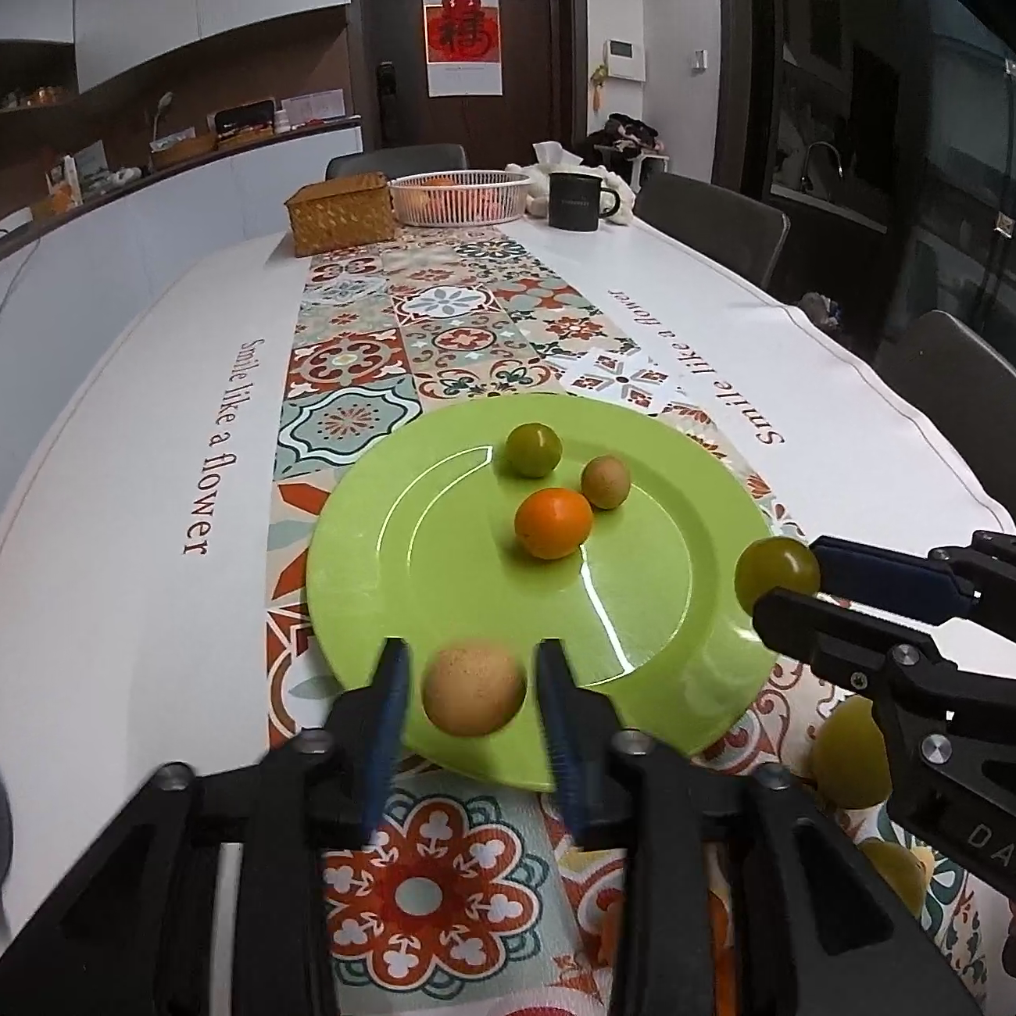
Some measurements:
Someone wants to drag the wicker box at column 341, row 213 to the small green fruit at column 533, row 448. Do they drag it right or left in the picture?
A: right
B: left
A
Which vertical direction in the frame gets the wicker box at column 341, row 213 over to the small green fruit at column 533, row 448?
A: down
B: up
A
Is the small green fruit at column 533, row 448 too wide to fit in a gripper that opens to 7.5 cm?
A: No
B: Yes
A
